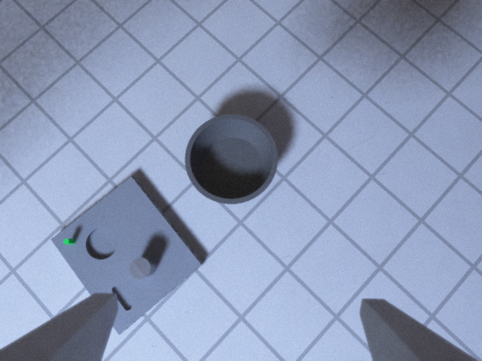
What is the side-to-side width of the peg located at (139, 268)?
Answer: Approx. 1.5 cm.
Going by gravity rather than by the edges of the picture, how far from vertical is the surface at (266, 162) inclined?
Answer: Approx. 18 deg.
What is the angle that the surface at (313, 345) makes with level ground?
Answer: Approx. 0 deg.
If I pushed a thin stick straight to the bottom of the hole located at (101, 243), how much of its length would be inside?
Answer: Approx. 0.4 cm.
